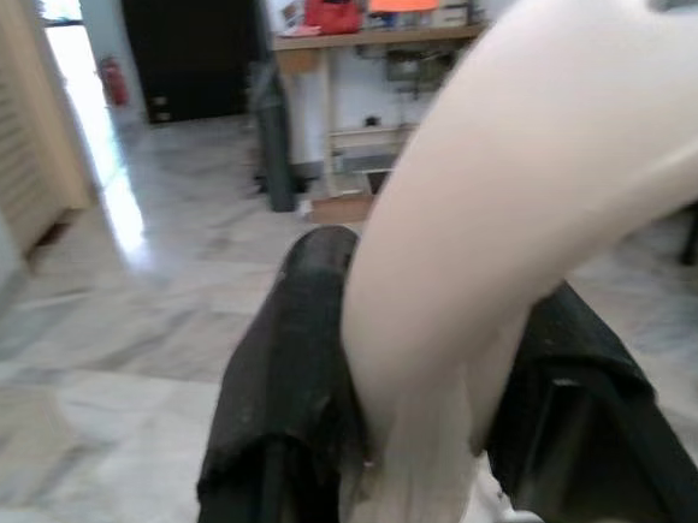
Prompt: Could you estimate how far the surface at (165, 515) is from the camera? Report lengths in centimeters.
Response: Close to 91.6 centimeters.

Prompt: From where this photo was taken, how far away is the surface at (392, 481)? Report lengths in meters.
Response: Looks like 0.073 meters.

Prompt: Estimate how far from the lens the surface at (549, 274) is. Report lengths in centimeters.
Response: About 6.5 centimeters from the camera.

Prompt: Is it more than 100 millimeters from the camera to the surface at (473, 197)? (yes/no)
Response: No

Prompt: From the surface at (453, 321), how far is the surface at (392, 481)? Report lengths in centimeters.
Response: About 2.6 centimeters, straight-line.

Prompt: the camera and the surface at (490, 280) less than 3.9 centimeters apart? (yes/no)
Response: No

